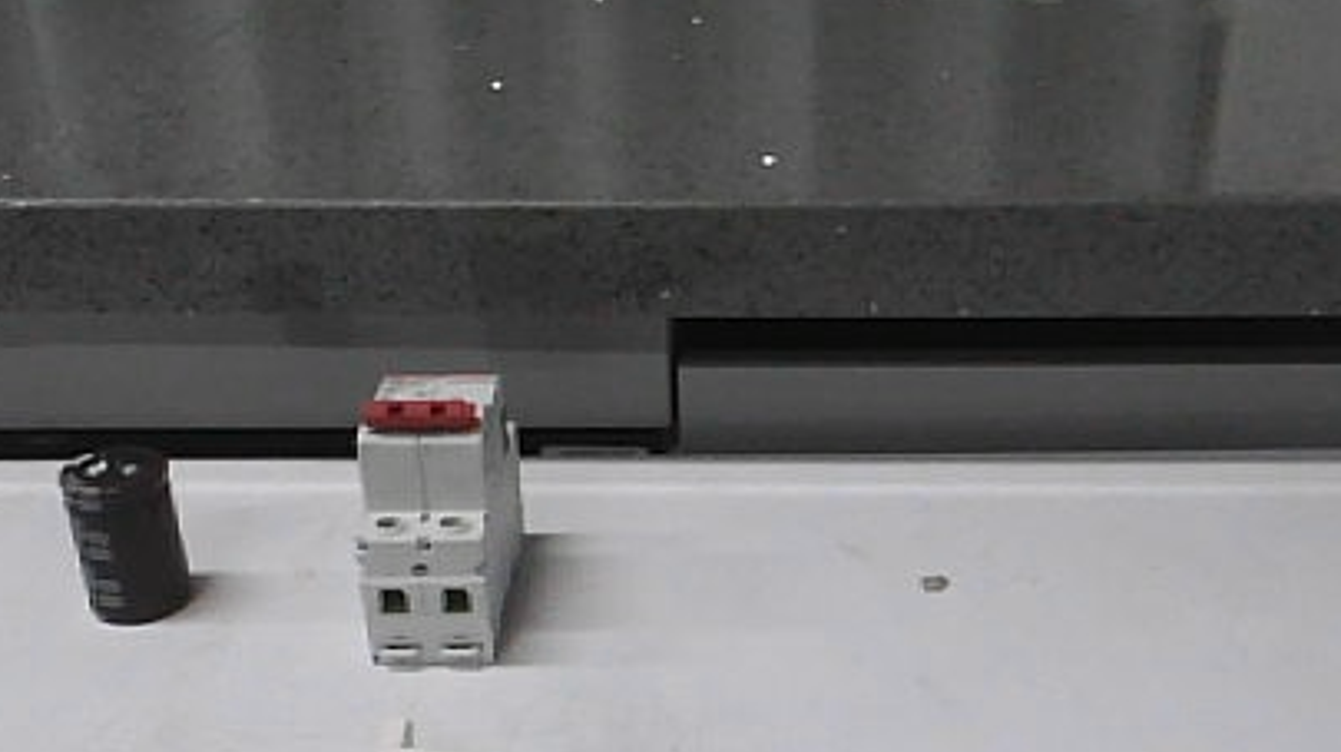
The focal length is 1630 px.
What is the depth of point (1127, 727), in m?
0.44
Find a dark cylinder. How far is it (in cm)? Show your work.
Pixel: (117, 495)
Opposite edges: (109, 448), (142, 620)
Span in pixels = √((142 − 109)² + (620 − 448)²) = 175 px
Physical span ≈ 5.2 cm
Depth = focal length × physical span ÷ span in pixels = 1630 × 5.2 ÷ 175 = 48.4 cm
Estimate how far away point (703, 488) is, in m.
0.56
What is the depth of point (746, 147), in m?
0.58
